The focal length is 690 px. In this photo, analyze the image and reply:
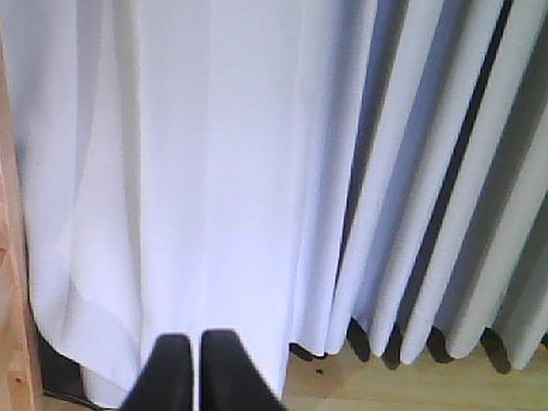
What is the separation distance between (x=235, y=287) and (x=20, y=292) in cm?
31.9

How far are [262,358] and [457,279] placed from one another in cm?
41.8

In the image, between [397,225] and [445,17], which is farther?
[397,225]

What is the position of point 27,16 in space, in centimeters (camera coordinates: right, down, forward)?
(-31.9, -24.7, 88.3)

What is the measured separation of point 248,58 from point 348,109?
0.214m

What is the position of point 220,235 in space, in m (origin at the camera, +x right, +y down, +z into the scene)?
(-0.078, 0.044, 1.021)

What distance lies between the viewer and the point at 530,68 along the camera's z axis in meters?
1.125

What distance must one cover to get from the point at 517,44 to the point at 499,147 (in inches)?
8.98

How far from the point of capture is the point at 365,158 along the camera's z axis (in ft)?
3.720

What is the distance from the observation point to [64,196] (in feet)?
3.196

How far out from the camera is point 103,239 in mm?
991

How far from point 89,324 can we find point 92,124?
0.300 metres

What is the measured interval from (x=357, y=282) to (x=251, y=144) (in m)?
0.413

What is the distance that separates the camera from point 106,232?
3.241 feet

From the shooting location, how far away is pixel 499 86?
1.046 metres

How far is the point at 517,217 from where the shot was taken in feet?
3.963

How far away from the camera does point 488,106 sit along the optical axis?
3.487 feet

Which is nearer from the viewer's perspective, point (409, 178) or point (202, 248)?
point (202, 248)

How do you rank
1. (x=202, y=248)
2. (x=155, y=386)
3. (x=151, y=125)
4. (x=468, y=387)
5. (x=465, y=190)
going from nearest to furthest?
(x=155, y=386), (x=151, y=125), (x=202, y=248), (x=465, y=190), (x=468, y=387)

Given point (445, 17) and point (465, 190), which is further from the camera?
point (465, 190)

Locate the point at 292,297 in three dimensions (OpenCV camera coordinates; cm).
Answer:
(2.8, 14.4, 109.9)

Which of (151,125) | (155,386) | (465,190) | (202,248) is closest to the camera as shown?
(155,386)

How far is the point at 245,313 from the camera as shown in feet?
3.555
